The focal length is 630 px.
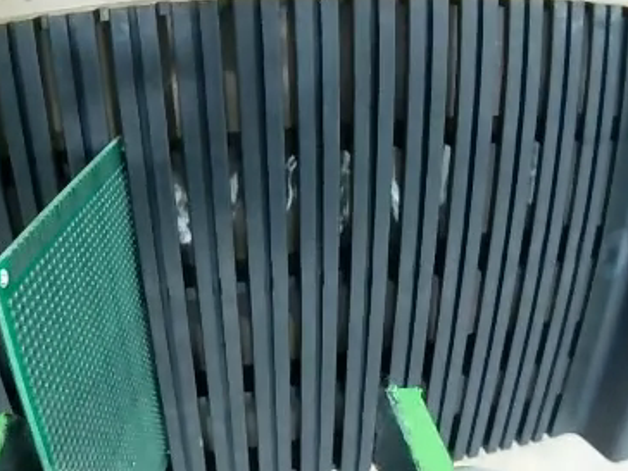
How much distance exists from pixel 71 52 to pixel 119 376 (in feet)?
0.295

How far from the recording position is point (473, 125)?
7.36 inches

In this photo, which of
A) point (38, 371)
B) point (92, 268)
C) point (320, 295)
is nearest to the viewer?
point (38, 371)

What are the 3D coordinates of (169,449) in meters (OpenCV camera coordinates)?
(-0.051, 0.078, 0.214)

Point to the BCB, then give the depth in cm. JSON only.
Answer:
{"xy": [81, 345], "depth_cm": 13.5}

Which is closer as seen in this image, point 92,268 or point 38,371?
point 38,371

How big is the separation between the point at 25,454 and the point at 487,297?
156 millimetres

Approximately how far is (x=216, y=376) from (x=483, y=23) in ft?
0.460

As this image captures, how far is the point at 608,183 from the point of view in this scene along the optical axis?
0.674 feet

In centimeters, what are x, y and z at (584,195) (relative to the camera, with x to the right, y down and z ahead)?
(9.4, -1.4, 20.2)

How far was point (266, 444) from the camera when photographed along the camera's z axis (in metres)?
0.222

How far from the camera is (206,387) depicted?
0.210 m

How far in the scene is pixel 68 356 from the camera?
12.6cm

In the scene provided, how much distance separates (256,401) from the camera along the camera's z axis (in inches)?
8.39

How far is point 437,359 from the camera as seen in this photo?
22.1 cm

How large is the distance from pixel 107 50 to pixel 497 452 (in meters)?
0.248

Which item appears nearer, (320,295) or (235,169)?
(235,169)

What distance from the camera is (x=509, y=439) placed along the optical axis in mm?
250
